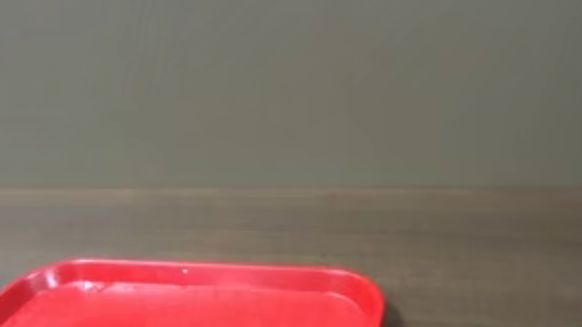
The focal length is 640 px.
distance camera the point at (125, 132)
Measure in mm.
The depth is 685mm.
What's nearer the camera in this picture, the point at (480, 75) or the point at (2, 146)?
The point at (480, 75) is closest.
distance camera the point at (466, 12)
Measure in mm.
It's roughly 552mm from the lens.
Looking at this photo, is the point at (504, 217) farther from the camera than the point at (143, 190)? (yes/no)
No
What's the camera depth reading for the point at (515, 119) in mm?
About 577mm from the camera.
